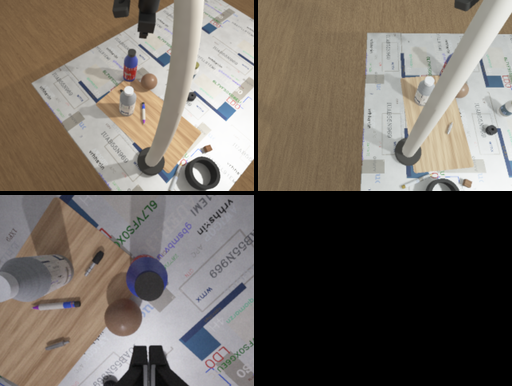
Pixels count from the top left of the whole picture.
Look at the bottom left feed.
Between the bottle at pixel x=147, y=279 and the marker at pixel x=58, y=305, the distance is 9 inches.
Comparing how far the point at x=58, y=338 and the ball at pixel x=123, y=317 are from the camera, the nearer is the ball at pixel x=123, y=317.
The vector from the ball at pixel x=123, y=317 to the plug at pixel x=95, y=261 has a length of 4 inches.
